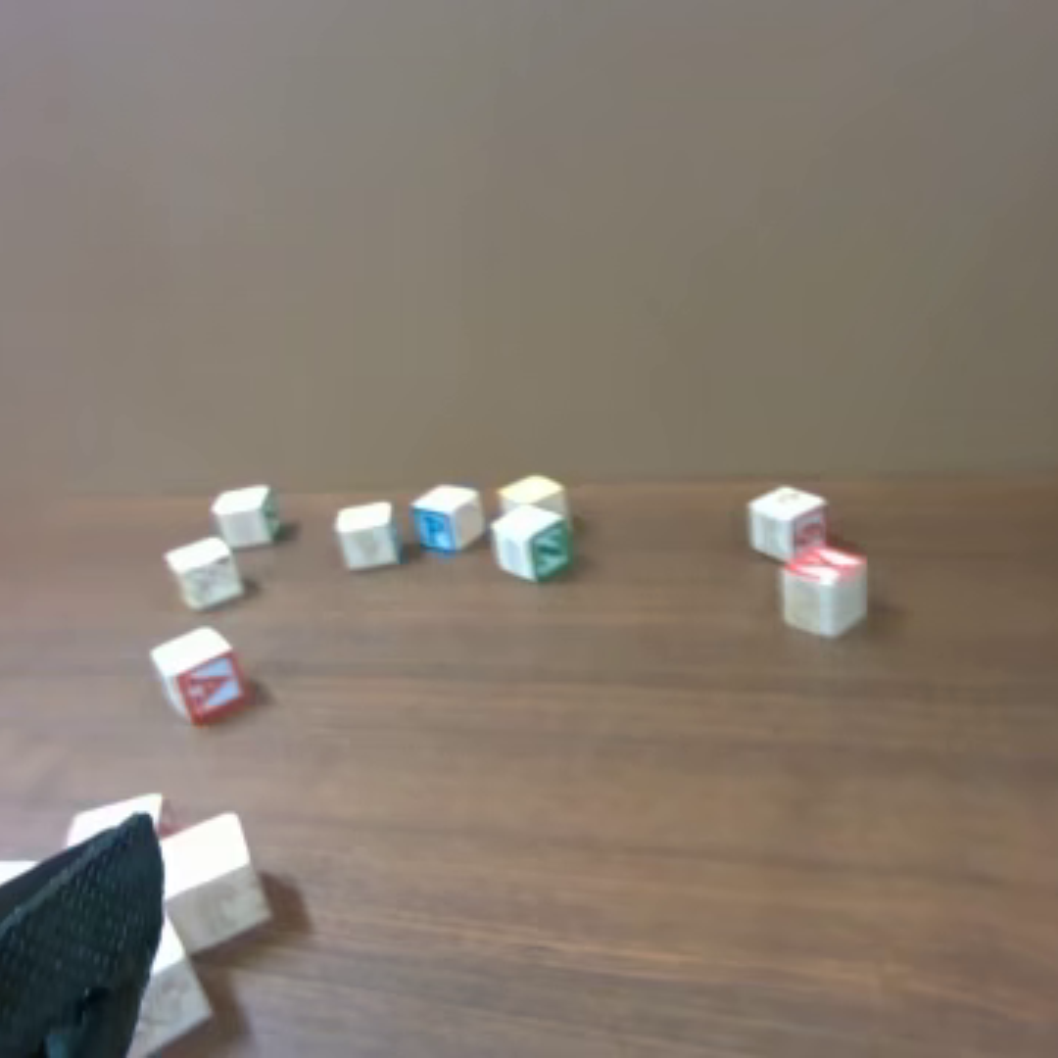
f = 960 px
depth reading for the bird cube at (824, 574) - 44.5 cm
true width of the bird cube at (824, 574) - 3.8 cm
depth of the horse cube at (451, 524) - 57.7 cm
